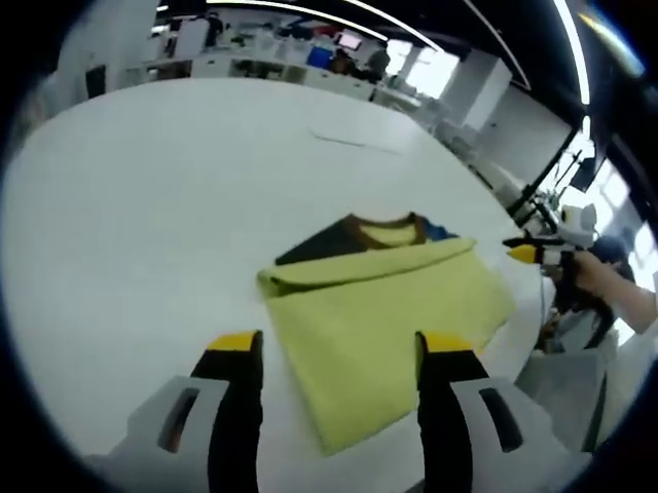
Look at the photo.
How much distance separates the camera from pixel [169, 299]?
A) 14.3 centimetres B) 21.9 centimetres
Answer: A
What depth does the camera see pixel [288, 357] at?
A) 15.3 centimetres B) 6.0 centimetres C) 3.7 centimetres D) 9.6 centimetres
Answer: A
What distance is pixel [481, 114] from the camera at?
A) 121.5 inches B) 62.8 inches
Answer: A
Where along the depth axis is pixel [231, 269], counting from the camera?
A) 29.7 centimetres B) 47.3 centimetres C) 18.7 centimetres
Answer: C
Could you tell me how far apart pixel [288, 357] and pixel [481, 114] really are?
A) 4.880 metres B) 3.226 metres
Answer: A
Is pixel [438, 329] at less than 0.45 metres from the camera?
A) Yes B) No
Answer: A
